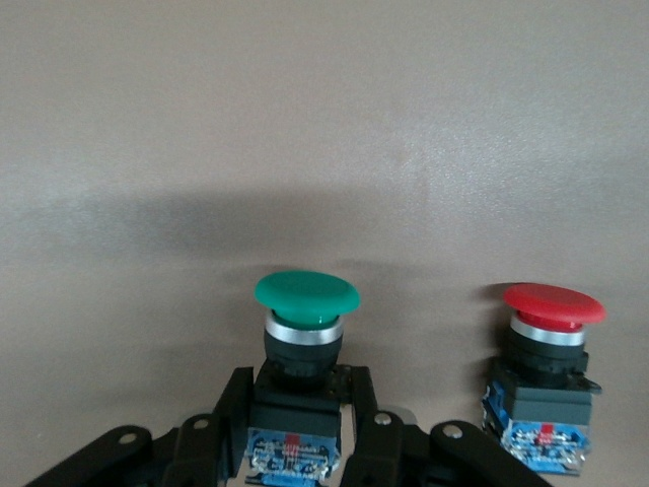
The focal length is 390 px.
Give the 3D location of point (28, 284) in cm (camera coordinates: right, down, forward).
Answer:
(-15.0, 2.0, 19.6)

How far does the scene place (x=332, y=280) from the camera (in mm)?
158

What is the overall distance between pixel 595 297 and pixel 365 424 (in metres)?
0.138

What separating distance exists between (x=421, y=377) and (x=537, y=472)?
0.200 ft

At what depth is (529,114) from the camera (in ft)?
0.572

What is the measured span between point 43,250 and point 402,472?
19.4cm

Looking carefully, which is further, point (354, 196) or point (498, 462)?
point (354, 196)

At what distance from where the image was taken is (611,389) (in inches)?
7.46

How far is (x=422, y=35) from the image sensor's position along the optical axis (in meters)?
0.172

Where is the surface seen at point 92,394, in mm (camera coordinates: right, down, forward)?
(-122, 77, 202)

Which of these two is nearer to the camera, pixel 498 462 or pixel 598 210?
pixel 498 462

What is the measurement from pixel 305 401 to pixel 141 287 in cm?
10.7

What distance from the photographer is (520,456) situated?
167mm

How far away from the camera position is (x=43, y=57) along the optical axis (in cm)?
18.1

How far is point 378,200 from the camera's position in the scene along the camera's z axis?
0.599ft

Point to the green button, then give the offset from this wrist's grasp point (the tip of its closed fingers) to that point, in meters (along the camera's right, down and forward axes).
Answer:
[305, 345], offset (0.003, -0.025, -0.029)

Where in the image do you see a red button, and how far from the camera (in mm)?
[544, 369], 164 mm

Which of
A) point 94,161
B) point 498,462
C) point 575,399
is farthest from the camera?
point 94,161

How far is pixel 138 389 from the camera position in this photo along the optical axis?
0.657 feet
